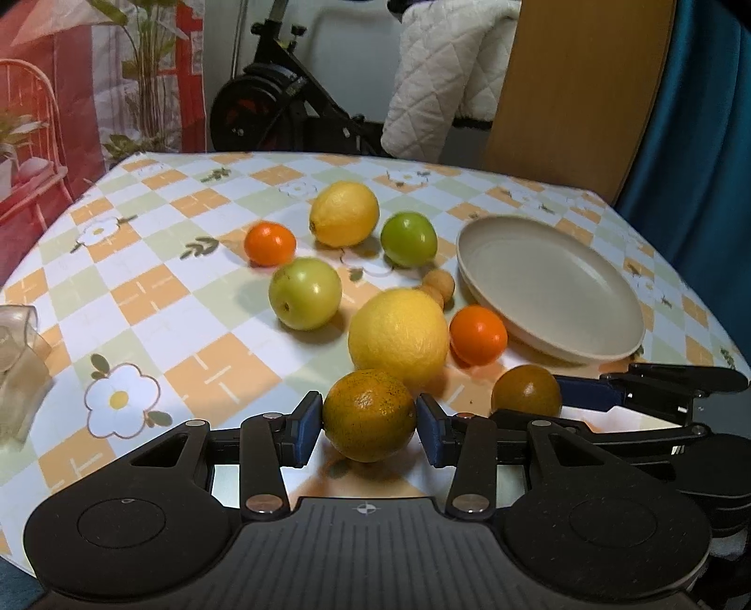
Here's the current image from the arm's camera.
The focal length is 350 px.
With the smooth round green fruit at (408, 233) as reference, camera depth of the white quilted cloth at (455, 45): farther.
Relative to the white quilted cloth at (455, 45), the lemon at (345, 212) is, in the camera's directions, 22 centimeters to the left, 54 centimeters down and 34 centimeters back.
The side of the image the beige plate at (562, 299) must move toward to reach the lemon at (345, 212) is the left.
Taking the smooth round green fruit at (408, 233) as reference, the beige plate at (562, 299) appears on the right side in the photo.
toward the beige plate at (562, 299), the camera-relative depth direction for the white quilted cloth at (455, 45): closer
